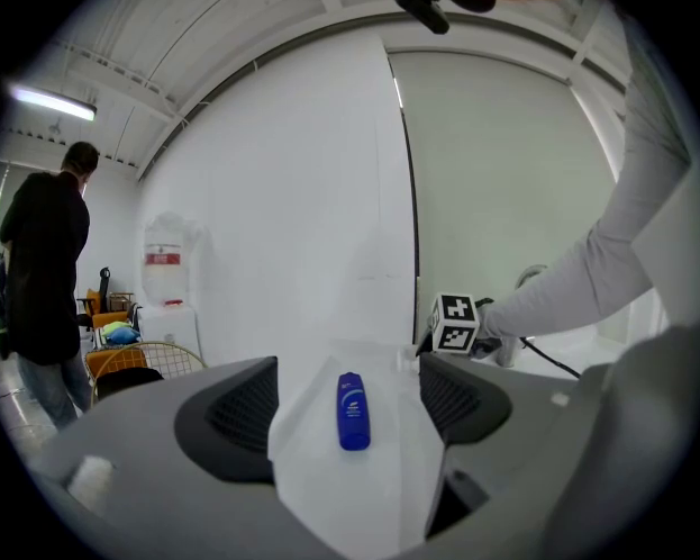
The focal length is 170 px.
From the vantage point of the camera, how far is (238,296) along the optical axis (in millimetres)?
624

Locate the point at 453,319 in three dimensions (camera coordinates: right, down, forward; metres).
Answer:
(0.156, 0.061, 0.229)

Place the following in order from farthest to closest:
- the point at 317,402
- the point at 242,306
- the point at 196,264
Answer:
1. the point at 196,264
2. the point at 242,306
3. the point at 317,402

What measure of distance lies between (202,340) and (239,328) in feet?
1.215

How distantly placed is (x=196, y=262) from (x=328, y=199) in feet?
2.679

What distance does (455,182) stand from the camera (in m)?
0.532

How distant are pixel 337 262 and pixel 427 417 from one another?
0.432 m

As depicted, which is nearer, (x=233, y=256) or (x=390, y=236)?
(x=390, y=236)

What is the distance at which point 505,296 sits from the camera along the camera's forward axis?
0.495 meters

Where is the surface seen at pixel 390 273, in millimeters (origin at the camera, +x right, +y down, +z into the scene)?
(111, -17, 457)

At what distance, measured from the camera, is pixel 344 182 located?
1.602ft

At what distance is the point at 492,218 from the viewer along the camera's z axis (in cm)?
50.0

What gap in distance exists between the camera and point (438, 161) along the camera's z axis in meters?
0.544

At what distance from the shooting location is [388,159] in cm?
44.7

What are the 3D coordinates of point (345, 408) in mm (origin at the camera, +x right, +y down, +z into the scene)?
(-7, 215, 243)

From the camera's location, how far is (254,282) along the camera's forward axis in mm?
596

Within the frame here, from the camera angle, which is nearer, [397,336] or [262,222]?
[397,336]

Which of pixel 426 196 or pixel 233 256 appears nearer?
pixel 426 196

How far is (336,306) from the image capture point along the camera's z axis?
1.648ft

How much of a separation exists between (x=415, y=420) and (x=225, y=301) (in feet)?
2.623

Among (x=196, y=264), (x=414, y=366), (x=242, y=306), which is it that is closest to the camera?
(x=414, y=366)

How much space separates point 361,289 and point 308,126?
0.677 m

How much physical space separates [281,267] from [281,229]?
0.132 metres
